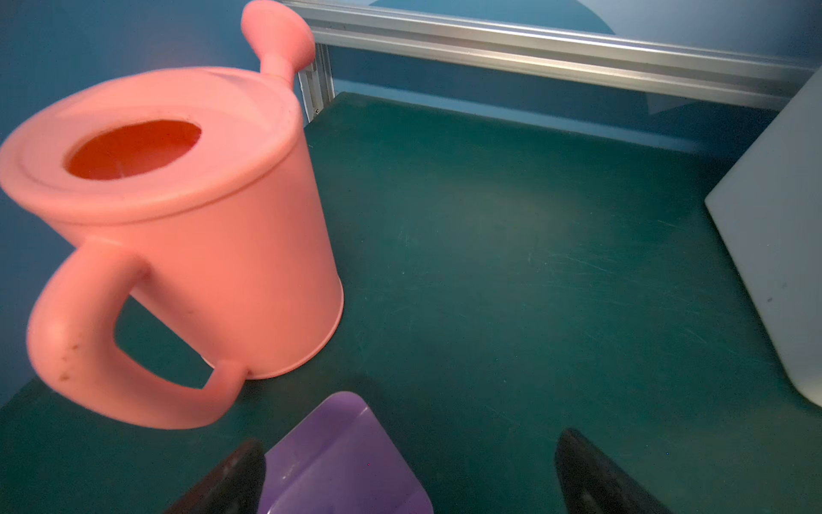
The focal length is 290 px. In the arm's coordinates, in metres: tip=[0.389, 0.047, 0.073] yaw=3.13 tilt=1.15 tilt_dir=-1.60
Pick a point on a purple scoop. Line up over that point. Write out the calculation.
Purple scoop: at (343, 454)
Where the gripper would land: (398, 469)
Offset right in the picture ~ -0.025 m
Offset up in the picture ~ 0.006 m
Picture right, in the arm's axes = (cos(yaw), sin(yaw)) = (cos(3.13), sin(3.13)) = (-1.000, 0.012)
Picture up, in the arm's axes = (-sin(yaw), cos(yaw)) = (-0.012, -1.000)
Move = offset right * picture right + offset up * picture up = -0.025 * (-1.000, 0.012) + 0.006 * (-0.012, -1.000) = (0.025, -0.006) m
Target = tip + move = (0.389, 0.047) + (0.025, -0.006) = (0.414, 0.041) m
Length of the move = sqrt(0.025**2 + (-0.006)**2) = 0.026 m
Lined up before the move (within 0.02 m)? 0.026 >= 0.02, so no
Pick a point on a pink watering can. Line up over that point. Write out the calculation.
Pink watering can: at (186, 231)
Where the gripper would land: (398, 469)
Offset right in the picture ~ -0.067 m
Offset up in the picture ~ 0.046 m
Picture right, in the arm's axes = (cos(yaw), sin(yaw)) = (cos(3.13), sin(3.13)) = (-1.000, 0.012)
Picture up, in the arm's axes = (-sin(yaw), cos(yaw)) = (-0.012, -1.000)
Move = offset right * picture right + offset up * picture up = -0.067 * (-1.000, 0.012) + 0.046 * (-0.012, -1.000) = (0.066, -0.047) m
Target = tip + move = (0.389, 0.047) + (0.066, -0.047) = (0.455, 0.000) m
Length of the move = sqrt(0.066**2 + (-0.047)**2) = 0.081 m
Lined up before the move (within 0.02 m)? 0.081 >= 0.02, so no
